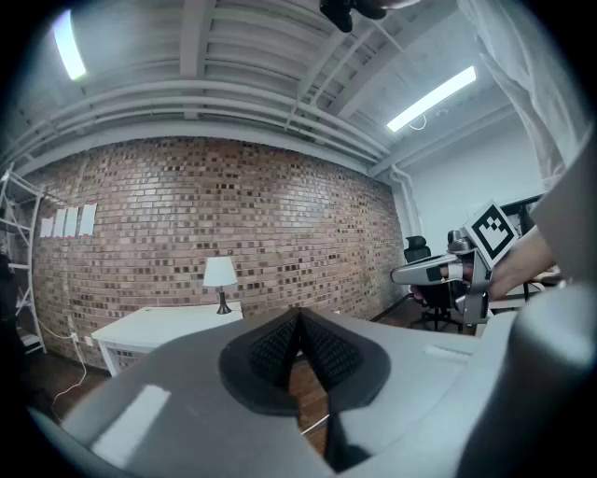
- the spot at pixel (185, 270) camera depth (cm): 91.8
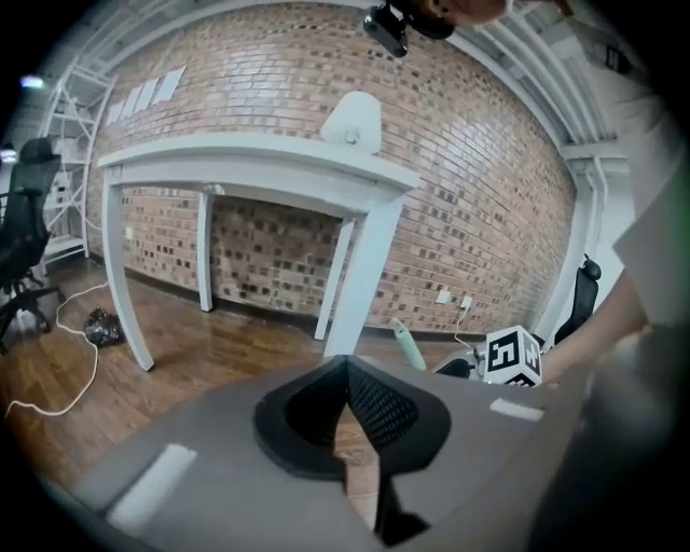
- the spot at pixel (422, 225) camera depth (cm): 85.2
